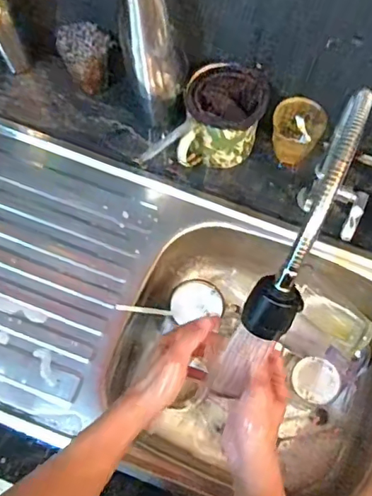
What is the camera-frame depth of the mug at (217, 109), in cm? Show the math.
Opposite edges: (222, 62), (222, 169)
Real size across the line of sight ≈ 14.8 cm
Apparent size = 169 − 62 = 107 px
Focal length ≈ 500 px
Distance = focal length × real size / apparent size = 500 × 14.8 / 107 = 69.2 cm
